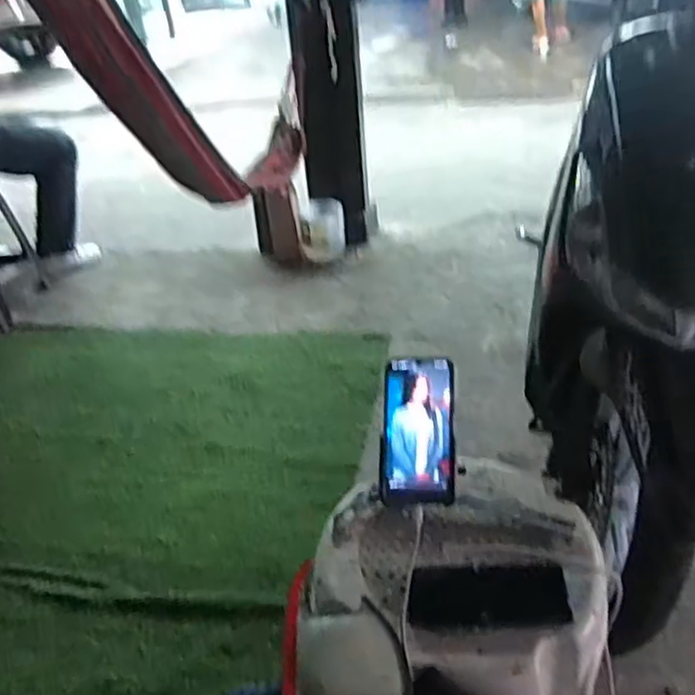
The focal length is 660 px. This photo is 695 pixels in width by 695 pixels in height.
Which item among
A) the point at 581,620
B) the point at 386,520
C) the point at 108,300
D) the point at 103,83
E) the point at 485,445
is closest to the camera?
the point at 581,620

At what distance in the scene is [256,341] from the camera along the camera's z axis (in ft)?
6.401

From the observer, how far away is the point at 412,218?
280.9 centimetres

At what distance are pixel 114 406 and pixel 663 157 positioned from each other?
56.41 inches

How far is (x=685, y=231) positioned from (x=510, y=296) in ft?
4.294

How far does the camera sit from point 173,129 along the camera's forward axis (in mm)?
1335

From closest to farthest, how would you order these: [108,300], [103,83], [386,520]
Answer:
[386,520] → [103,83] → [108,300]

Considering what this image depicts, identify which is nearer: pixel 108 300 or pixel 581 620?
pixel 581 620

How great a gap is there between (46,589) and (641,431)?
3.739 ft

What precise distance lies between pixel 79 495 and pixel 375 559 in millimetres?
980

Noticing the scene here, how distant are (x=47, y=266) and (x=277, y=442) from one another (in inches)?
56.17

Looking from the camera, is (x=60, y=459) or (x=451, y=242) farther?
(x=451, y=242)

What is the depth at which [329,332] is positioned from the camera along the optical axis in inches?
76.90

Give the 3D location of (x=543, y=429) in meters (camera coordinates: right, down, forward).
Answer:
(0.349, 0.149, 1.173)

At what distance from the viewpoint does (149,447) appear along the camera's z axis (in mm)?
1600

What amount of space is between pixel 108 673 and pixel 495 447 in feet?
3.298

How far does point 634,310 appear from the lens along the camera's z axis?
0.827 m

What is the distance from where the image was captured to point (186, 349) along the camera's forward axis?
6.449ft

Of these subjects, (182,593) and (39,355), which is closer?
(182,593)

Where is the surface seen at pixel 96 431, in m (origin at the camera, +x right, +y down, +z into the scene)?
(-0.637, 0.216, 1.645)

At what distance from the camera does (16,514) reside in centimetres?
144.7

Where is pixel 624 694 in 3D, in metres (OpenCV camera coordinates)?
(0.441, 0.553, 1.003)

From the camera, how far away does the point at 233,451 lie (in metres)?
1.572
